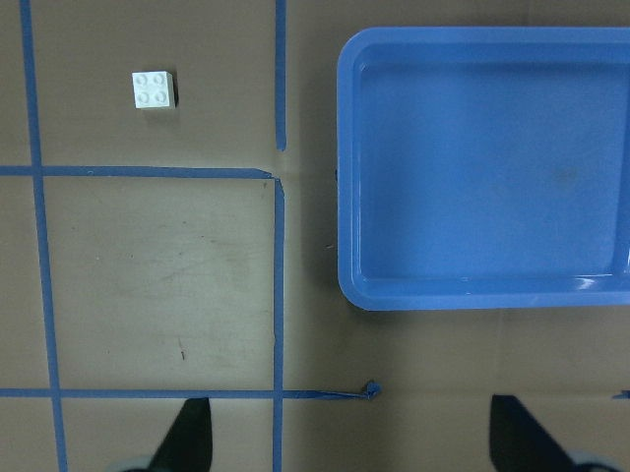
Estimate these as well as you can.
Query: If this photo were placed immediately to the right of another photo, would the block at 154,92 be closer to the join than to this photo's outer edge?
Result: yes
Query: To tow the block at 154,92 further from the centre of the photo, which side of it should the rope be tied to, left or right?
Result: left
